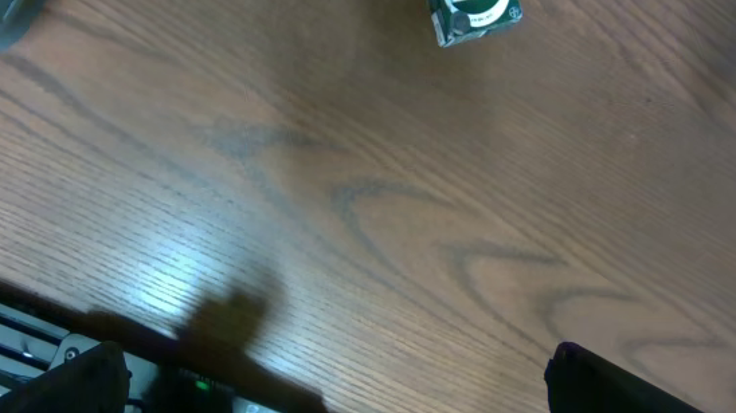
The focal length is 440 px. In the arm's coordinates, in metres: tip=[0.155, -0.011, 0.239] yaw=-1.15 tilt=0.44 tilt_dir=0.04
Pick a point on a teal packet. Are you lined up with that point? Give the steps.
Teal packet: pixel (474, 7)
Where the gripper would land: (276, 240)
Offset right in the picture ≈ 0.144 m
Offset up in the picture ≈ 0.178 m
Picture right, in the arm's axes = (cos(yaw), sin(yaw)) = (cos(-1.15), sin(-1.15)) = (0.408, -0.913)
Picture up, in the arm's axes = (-sin(yaw), cos(yaw)) = (0.913, 0.408)
Move = offset right · picture right + offset up · picture up = 0.144 · (0.408, -0.913) + 0.178 · (0.913, 0.408) = (0.221, -0.059) m
Goal = tip + move = (0.155, -0.011) + (0.221, -0.059) = (0.376, -0.070) m
Distance to move = √(0.221² + (-0.059)²) = 0.229 m
Lined up (within 0.02 m)? 0.229 ≥ 0.02, so no
